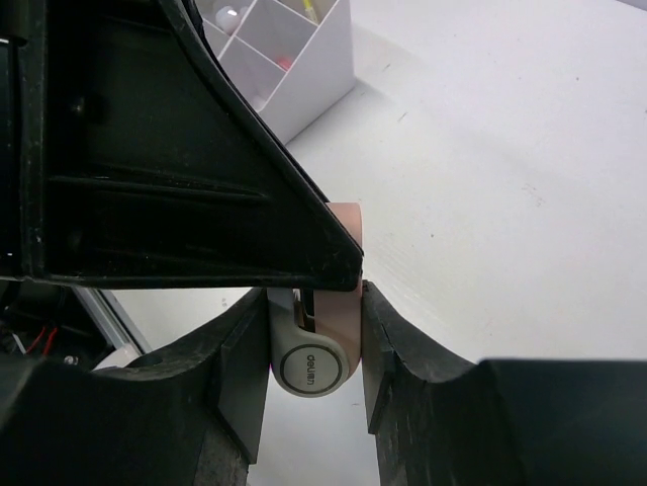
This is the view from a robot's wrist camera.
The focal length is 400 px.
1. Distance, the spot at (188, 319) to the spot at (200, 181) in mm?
338 millimetres
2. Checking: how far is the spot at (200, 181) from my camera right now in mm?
100 millimetres
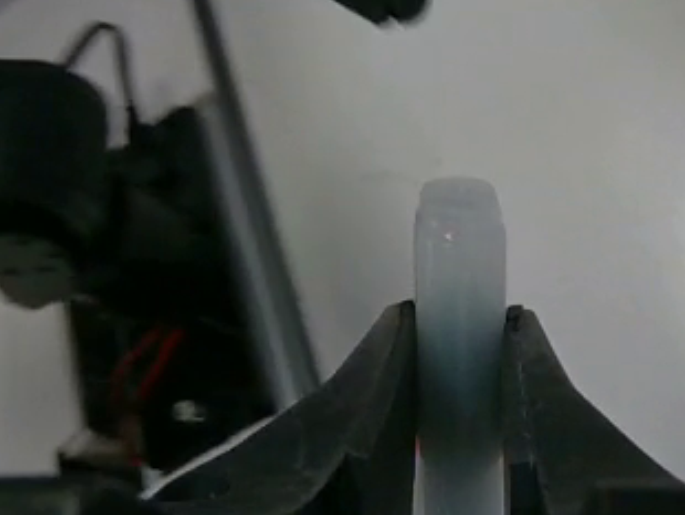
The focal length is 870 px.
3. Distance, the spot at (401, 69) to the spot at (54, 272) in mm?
191 millimetres
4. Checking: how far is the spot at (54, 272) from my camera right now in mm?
383 millimetres
